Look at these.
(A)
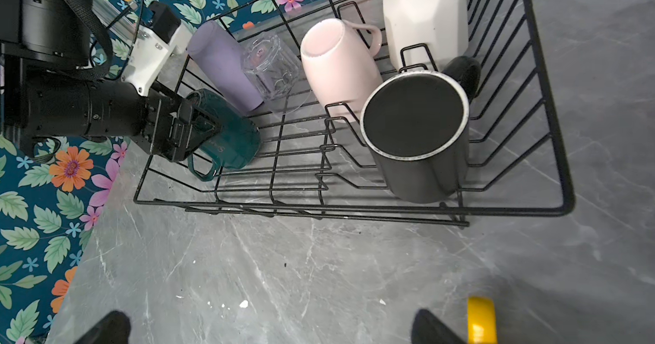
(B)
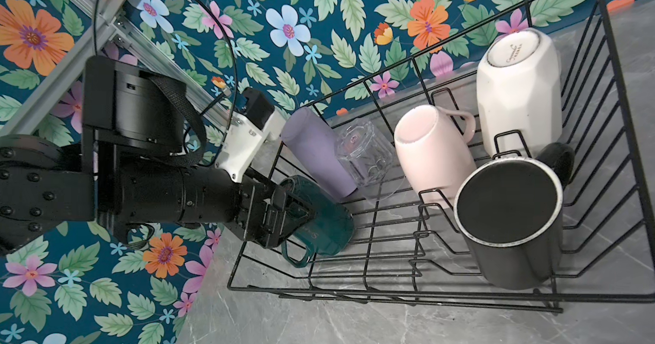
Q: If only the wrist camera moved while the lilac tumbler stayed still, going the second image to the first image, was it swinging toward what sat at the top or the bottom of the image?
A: the bottom
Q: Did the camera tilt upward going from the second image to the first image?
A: no
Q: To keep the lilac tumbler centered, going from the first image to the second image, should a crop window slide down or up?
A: down
